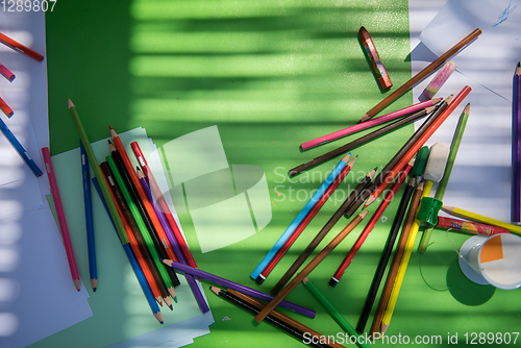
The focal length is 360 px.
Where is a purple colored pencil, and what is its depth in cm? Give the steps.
Pixel: (237, 287)
Endpoints: (162, 259), (315, 315)
Apparent size = sqrt((315 - 162)**2 + (315 - 259)**2) = 163 px
Actual size ~ 17.1 cm
Depth = focal length * actual size / apparent size = 360 * 17.1 / 163 = 37.8 cm
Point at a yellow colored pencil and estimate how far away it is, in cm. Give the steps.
Pixel: (402, 266)
Endpoints: (381, 333), (428, 180)
Apparent size = sqrt((428 - 381)**2 + (333 - 180)**2) = 160 px
Actual size ~ 16.9 cm
Depth = focal length * actual size / apparent size = 360 * 16.9 / 160 = 38.0 cm
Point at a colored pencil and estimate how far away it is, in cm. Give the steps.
Pixel: (397, 258)
Endpoints: (372, 336), (422, 181)
Apparent size = sqrt((422 - 372)**2 + (336 - 181)**2) = 163 px
Actual size ~ 17.3 cm
Depth = focal length * actual size / apparent size = 360 * 17.3 / 163 = 38.2 cm
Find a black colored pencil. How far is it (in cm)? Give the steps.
Pixel: (386, 256)
Endpoints: (358, 331), (413, 177)
Apparent size = sqrt((413 - 358)**2 + (331 - 177)**2) = 164 px
Actual size ~ 17.4 cm
Depth = focal length * actual size / apparent size = 360 * 17.4 / 164 = 38.2 cm
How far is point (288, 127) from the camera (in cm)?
40.3
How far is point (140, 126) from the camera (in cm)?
40.1
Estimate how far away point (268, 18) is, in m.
0.408
